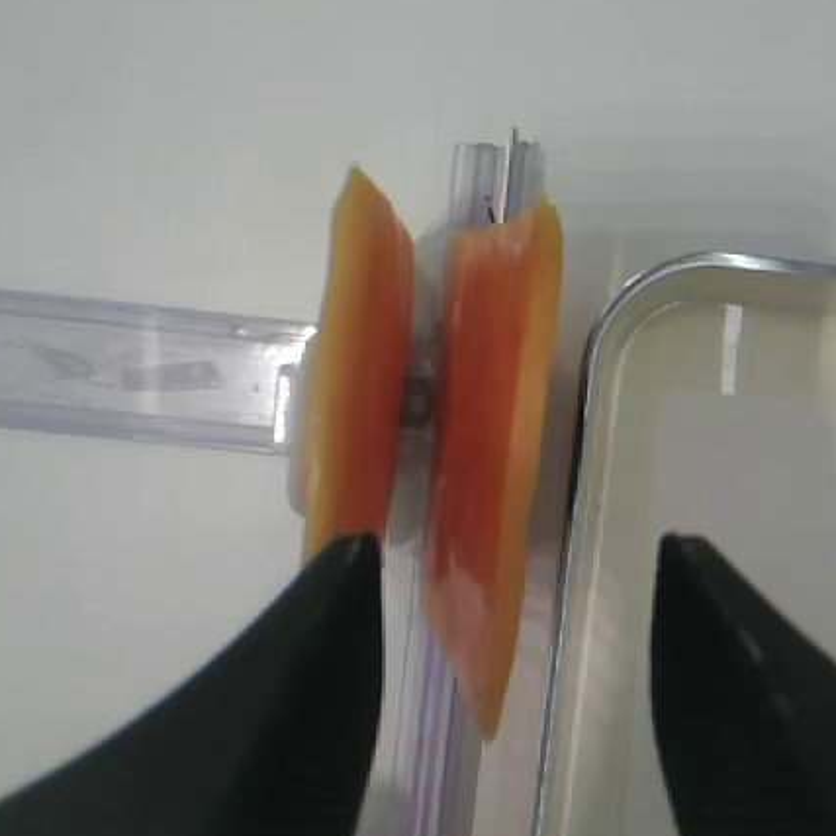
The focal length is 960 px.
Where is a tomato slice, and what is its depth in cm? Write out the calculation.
Position in the image: (502, 288)
Edges: (467, 704), (509, 222)
Apparent span = √((509 - 467)² + (704 - 222)²) = 484 px
Real span ≈ 8.8 cm
Distance from the camera = focal length · real span / apparent span = 960 · 8.8 / 484 = 17.5 cm
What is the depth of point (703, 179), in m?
0.243
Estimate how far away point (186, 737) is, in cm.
7.4
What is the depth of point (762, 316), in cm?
24.7
